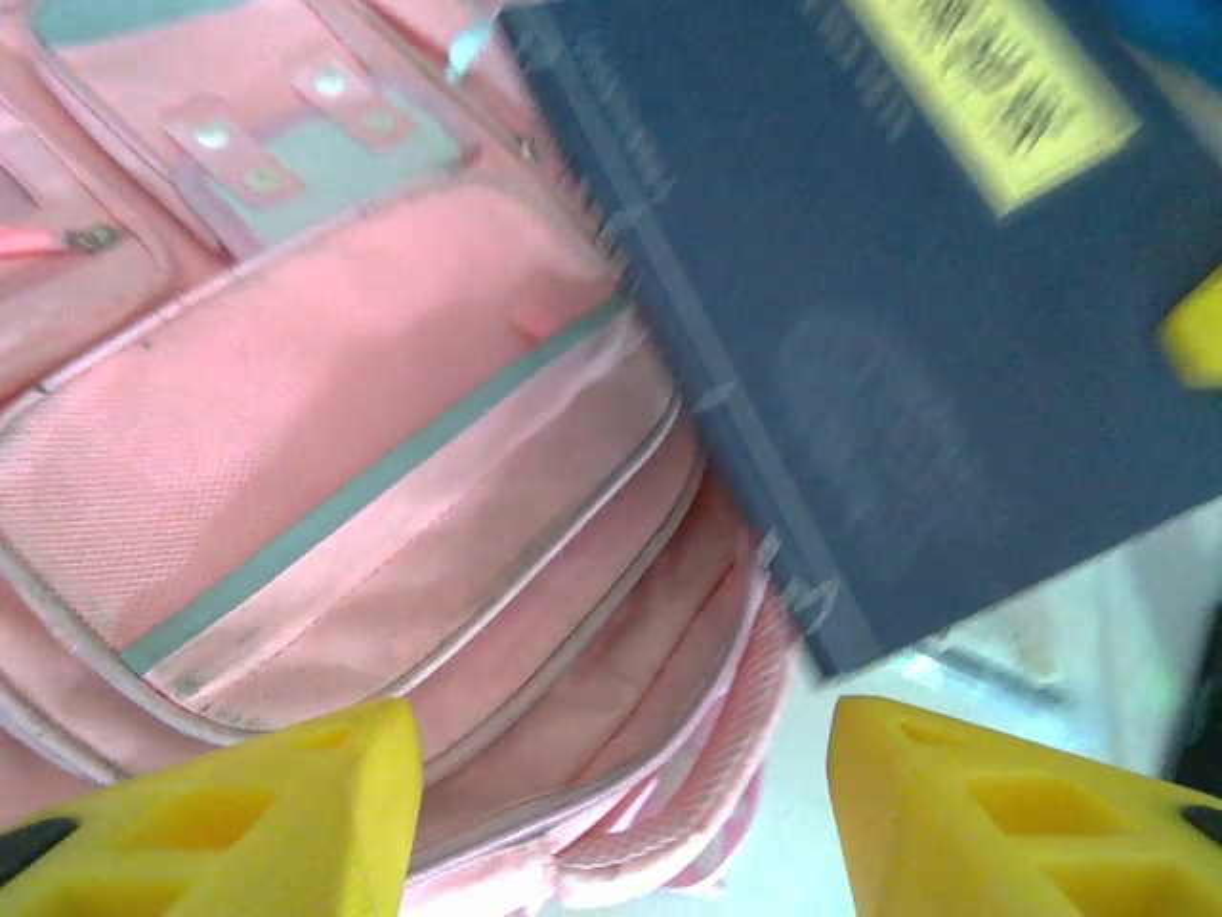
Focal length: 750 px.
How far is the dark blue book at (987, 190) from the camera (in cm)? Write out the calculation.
Actual span ~ 12.6 cm
Endpoints: (663, 351), (1165, 103)
Span in pixels = sqrt((1165 - 663)**2 + (351 - 103)**2) = 560 px
Depth = focal length * actual span / span in pixels = 750 * 12.6 / 560 = 16.9 cm
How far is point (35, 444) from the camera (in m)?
0.223
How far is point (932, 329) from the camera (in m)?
0.170
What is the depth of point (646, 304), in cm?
18.0
